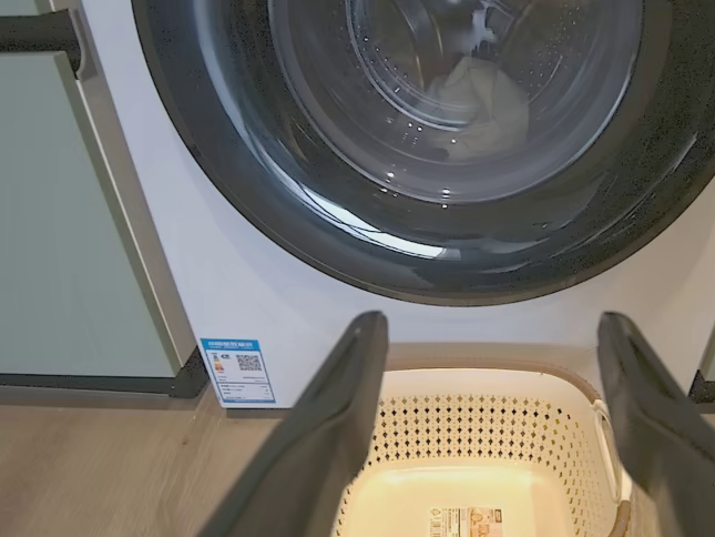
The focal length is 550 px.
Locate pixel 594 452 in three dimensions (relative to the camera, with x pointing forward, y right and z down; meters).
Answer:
(0.511, 0.232, 0.186)

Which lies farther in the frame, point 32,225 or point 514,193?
point 32,225

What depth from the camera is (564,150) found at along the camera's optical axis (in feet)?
1.497

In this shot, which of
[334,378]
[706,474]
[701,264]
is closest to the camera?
[706,474]

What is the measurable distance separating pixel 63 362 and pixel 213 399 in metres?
0.186

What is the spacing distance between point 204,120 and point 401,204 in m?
0.179

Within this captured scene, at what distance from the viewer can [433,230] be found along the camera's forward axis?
0.515 metres

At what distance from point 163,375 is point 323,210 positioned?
1.159 ft

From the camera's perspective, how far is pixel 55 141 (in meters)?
0.569

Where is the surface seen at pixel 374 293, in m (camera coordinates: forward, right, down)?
(0.557, 0.018, 0.026)

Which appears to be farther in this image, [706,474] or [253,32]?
[253,32]

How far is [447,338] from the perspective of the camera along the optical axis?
63.5 cm

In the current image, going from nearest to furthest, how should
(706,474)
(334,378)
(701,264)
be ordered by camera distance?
(706,474) → (334,378) → (701,264)

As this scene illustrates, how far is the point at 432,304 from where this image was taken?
1.808ft

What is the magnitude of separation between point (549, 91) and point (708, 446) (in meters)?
0.440

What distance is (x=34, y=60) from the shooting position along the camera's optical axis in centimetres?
52.5

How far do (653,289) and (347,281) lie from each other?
1.059 feet

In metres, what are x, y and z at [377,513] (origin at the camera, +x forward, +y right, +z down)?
(0.634, 0.024, 0.276)

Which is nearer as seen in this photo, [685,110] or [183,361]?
[685,110]

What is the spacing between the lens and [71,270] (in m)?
0.664

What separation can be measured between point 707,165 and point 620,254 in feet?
0.360

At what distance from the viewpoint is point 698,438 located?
0.204 feet

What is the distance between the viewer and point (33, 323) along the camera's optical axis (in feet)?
2.389
